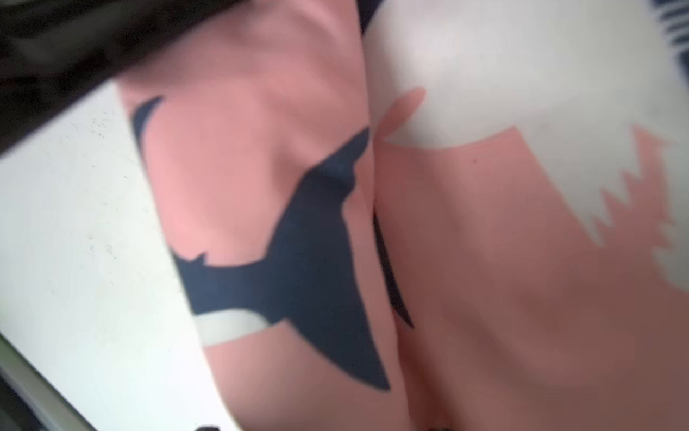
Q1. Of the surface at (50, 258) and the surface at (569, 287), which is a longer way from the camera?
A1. The surface at (50, 258), I'd say.

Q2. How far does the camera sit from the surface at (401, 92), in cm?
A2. Its depth is about 10.2 cm.

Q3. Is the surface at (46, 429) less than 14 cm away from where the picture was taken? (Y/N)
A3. N.

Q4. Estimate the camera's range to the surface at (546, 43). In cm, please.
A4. 8.9 cm.

